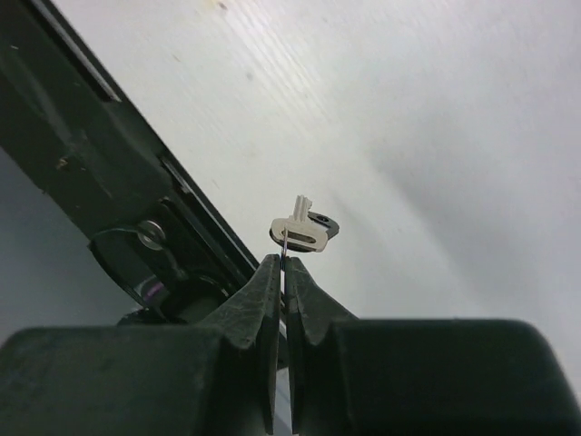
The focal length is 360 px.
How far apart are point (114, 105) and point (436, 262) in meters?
0.282

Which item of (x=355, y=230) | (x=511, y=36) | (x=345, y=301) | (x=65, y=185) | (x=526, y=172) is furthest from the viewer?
(x=65, y=185)

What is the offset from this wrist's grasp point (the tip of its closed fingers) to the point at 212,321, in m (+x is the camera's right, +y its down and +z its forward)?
(-0.014, 0.004, -0.070)

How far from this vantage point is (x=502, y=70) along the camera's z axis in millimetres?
200

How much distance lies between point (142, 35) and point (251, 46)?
3.34 inches

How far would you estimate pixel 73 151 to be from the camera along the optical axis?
0.321 meters

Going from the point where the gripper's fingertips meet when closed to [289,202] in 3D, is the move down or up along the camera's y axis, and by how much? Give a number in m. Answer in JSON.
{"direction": "up", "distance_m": 0.030}

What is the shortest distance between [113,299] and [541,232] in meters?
0.406

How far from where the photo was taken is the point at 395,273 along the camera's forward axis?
0.904 ft

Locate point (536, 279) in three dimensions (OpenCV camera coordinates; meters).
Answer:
(0.171, 0.043, 0.244)

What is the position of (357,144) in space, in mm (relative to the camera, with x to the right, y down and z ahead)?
(46, -49, 242)

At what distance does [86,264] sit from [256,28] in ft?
1.005

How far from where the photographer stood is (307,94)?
0.238 meters

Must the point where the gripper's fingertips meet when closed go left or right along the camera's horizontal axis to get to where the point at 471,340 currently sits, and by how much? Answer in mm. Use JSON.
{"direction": "right", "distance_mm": 20}

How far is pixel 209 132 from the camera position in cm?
27.2

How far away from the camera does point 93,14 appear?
259mm

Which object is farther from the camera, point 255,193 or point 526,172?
point 255,193

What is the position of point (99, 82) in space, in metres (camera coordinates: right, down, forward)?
(-0.153, -0.109, 0.286)

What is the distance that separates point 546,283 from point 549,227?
4.3cm

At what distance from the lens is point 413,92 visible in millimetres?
218

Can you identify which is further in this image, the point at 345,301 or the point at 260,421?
the point at 345,301

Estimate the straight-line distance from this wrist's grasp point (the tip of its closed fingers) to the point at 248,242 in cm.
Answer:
16.0

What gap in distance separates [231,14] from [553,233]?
0.252m

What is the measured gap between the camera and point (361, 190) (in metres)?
0.255

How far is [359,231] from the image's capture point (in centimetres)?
26.9

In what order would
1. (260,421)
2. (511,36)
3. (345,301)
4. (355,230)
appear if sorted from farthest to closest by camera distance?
1. (345,301)
2. (355,230)
3. (511,36)
4. (260,421)
